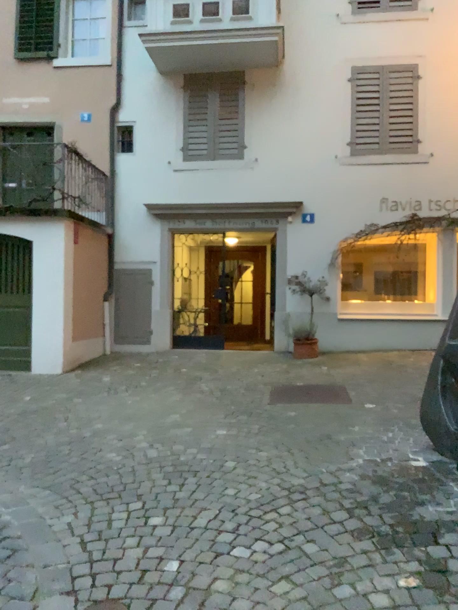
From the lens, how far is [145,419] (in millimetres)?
4809

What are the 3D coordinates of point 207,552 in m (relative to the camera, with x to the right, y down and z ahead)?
(-0.10, 1.25, 2.49)

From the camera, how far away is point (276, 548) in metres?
2.47

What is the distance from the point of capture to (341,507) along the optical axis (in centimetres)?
282

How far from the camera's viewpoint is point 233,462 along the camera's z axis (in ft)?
11.9

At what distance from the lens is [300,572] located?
7.47 feet

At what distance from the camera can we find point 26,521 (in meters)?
2.92

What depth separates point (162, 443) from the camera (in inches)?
163

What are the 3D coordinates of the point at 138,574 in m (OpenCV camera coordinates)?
(-0.42, 1.28, 2.37)

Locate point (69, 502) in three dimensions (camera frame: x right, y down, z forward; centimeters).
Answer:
(-98, 126, 315)

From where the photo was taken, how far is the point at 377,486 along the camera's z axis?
9.98 feet

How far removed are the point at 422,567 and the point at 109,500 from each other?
72.2 inches

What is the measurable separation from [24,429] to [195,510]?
2347 millimetres

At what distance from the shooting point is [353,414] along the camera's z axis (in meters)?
4.58
